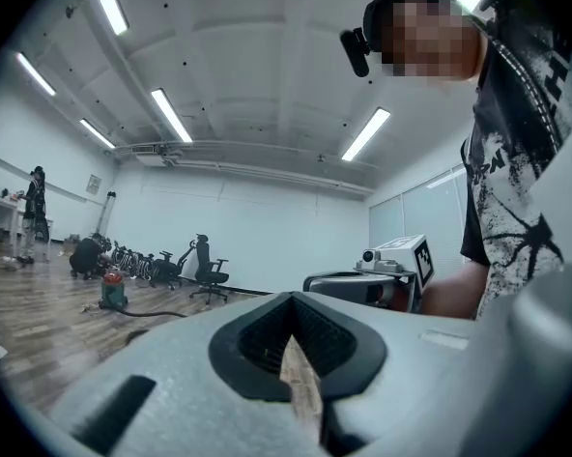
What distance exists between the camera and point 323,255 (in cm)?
323.9

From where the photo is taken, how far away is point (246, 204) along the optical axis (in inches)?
128.08

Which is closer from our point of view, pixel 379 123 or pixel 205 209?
pixel 379 123

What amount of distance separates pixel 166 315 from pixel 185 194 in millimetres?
2744

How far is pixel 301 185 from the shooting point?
347.0 cm

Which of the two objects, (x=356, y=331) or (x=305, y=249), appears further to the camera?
(x=305, y=249)

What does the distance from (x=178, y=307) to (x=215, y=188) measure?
258.9 cm

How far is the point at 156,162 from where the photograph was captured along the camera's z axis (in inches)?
111.73

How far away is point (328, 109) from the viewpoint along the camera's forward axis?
84.84 inches

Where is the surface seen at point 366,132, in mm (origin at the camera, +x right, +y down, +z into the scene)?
(1097, -1297, 1629)

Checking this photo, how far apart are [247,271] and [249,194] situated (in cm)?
171.4

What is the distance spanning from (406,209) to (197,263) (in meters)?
4.330

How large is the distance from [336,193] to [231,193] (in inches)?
100.89

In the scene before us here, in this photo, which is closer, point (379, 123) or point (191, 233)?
point (379, 123)

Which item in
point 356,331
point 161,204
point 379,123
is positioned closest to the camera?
point 356,331

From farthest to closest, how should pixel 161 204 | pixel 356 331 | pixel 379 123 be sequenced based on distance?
pixel 161 204, pixel 379 123, pixel 356 331

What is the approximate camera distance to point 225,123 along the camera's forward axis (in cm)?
262.6

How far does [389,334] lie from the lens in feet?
0.173

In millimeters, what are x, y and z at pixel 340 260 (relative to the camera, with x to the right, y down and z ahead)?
(1259, 744, 3253)

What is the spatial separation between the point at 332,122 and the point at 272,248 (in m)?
2.888

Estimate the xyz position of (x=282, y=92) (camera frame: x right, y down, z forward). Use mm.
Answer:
(-62, -2291, 1925)

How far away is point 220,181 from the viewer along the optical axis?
3.269 m

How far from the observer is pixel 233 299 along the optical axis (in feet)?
8.225
